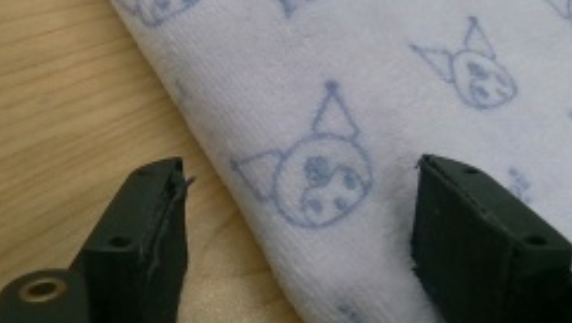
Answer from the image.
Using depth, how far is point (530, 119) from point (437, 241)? 1.7 inches
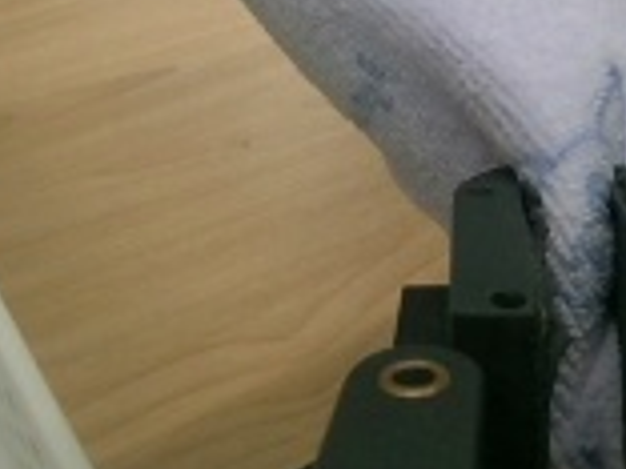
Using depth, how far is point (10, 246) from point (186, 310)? 2.8 inches
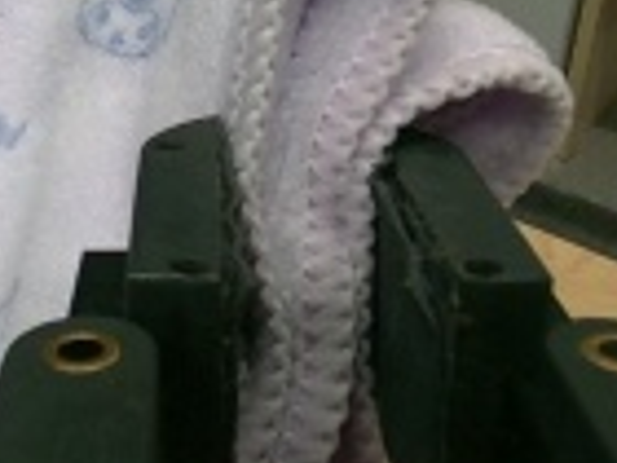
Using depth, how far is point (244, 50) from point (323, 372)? 1.3 inches
